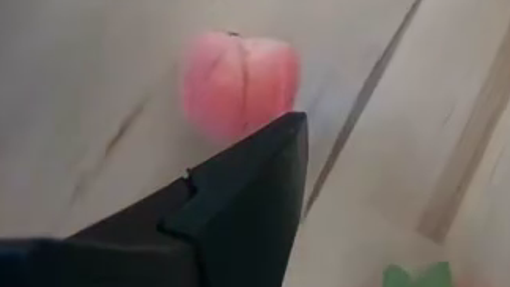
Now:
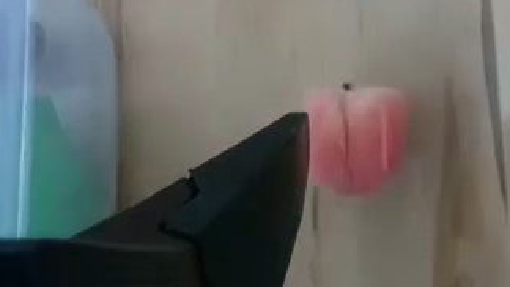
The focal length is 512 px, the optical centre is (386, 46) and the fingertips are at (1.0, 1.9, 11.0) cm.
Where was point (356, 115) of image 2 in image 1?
[258, 63]
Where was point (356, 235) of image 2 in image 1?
[153, 161]
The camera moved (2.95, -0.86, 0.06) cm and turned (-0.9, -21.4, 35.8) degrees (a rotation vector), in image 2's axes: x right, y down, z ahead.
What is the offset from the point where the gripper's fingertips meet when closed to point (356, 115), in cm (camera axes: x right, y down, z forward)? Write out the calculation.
Match in image 1: (258, 63)
Lens distortion: small
Without the rotation = (258, 63) rotated by (0.9, 21.4, -35.8) degrees = (471, 68)
Shift in x = 471 − 356 = 115 px
Pixels from centre = 471 − 386 = 85 px
Depth = (focal length × move right − pixels from centre × move ahead) ÷ shift = (512 × 2.95 − 85 × 0.06) ÷ 115 = (1510.4 − 5.1) ÷ 115 = 1505.3 ÷ 115 = 13.1 cm
Right of the camera = (x − centre x) × depth ÷ focal length = (356 − 386) × 13.1 ÷ 512 = -0.8 cm
Down from the camera = (y − centre y) × depth ÷ focal length = (115 − 46) × 13.1 ÷ 512 = 1.8 cm
From the fingertips = (right, down, depth) − fingertips = (-0.8, 1.8, 13.1) − (1.0, 1.9, 11.0) = (-1.8, -0.1, 2.1) cm
Between the fingers? no
